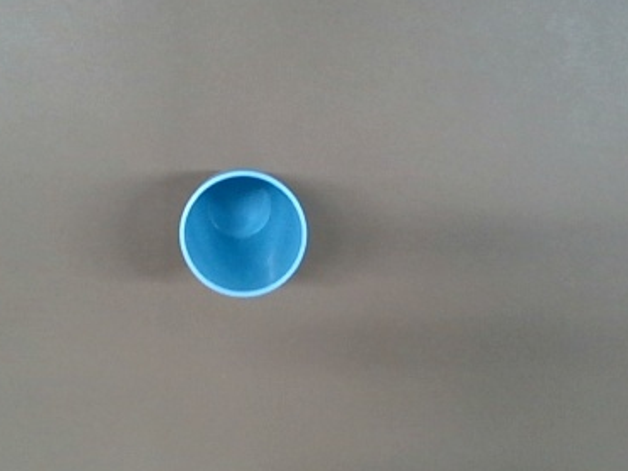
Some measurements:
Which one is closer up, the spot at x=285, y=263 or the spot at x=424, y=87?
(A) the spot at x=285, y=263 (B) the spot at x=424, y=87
A
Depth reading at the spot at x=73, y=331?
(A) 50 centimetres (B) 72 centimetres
A
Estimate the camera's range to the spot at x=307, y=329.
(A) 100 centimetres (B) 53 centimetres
B
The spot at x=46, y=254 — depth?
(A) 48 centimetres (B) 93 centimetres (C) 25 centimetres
A
